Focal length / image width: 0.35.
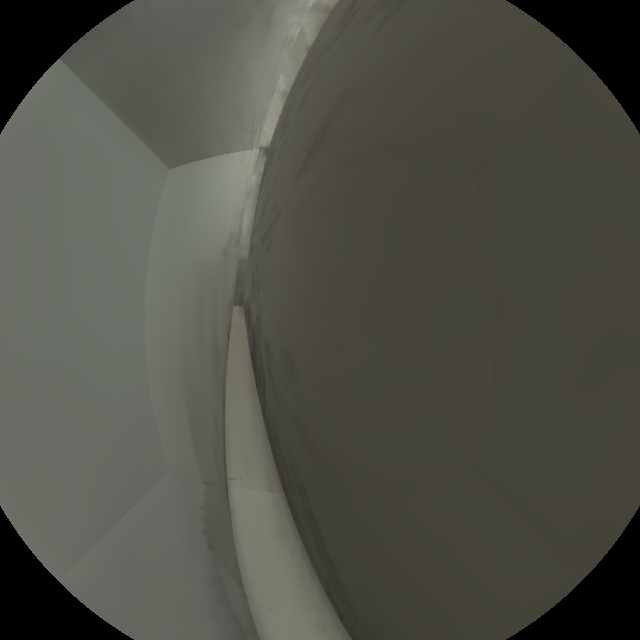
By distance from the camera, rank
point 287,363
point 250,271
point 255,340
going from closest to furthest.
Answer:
point 287,363, point 255,340, point 250,271

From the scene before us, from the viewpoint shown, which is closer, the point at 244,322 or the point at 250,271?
the point at 250,271

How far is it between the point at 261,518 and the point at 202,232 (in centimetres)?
62.9

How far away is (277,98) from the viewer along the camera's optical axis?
1.726 meters

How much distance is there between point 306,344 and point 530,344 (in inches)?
12.55

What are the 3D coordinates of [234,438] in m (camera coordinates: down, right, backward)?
(0.430, -0.310, -0.690)

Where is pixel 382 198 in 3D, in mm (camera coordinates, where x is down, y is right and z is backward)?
(-115, 59, -183)

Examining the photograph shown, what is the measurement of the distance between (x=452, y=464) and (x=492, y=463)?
2.9 centimetres

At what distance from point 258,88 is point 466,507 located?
0.637 metres

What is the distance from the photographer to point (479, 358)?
0.318 feet

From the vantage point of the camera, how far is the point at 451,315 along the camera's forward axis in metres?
0.117

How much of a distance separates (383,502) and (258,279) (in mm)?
1233

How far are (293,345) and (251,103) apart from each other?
489 mm

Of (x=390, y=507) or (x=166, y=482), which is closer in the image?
(x=166, y=482)

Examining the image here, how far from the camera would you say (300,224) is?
0.451m

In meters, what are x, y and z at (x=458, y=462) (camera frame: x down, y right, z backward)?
(0.085, 0.082, -0.095)

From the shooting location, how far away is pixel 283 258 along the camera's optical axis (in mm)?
591

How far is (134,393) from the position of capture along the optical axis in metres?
0.064

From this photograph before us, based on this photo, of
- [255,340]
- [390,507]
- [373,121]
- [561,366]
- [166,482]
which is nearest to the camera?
[561,366]

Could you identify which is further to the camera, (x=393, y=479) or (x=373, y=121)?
(x=373, y=121)

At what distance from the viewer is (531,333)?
0.228 ft

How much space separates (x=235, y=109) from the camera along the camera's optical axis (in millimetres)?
160

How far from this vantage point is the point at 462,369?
10.7cm
